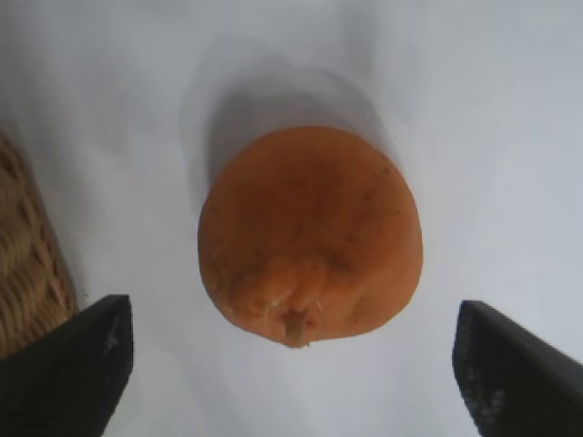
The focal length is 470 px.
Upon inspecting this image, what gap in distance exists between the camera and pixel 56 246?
0.21 meters

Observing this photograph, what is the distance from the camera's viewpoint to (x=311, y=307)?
12.8cm

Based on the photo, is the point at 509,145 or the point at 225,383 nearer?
the point at 509,145

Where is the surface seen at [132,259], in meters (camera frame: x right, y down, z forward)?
(-0.079, 0.021, 0.211)

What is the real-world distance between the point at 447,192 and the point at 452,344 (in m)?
0.07

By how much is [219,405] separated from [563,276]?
17.8cm

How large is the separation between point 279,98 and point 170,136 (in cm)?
4.7

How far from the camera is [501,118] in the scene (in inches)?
6.40

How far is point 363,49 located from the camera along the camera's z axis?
160mm

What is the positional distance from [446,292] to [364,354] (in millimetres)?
51

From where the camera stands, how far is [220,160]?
183 mm

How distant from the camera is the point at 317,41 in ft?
0.53

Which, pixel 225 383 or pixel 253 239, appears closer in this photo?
pixel 253 239

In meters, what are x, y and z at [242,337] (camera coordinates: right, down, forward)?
(-0.030, 0.061, 0.223)

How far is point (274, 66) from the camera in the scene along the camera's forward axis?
0.17 metres

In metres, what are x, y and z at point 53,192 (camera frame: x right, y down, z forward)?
(-0.110, -0.009, 0.201)

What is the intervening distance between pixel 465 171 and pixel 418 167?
0.02 metres

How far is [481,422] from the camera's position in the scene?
108 millimetres

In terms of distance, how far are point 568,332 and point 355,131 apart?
4.90 inches

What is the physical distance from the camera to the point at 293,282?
128 millimetres

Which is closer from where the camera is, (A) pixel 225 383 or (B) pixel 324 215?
(B) pixel 324 215
